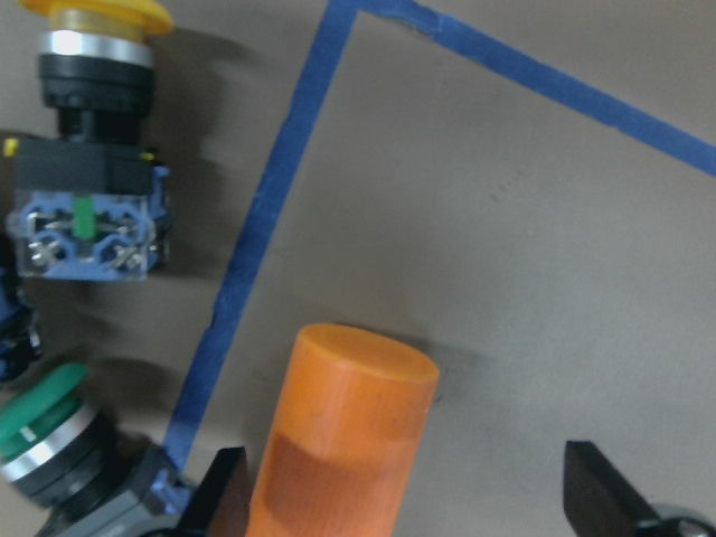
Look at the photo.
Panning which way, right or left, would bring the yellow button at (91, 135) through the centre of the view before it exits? left
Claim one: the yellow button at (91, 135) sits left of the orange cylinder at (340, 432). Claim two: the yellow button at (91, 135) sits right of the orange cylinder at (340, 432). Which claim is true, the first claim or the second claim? the first claim
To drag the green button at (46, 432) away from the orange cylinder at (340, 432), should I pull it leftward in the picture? yes
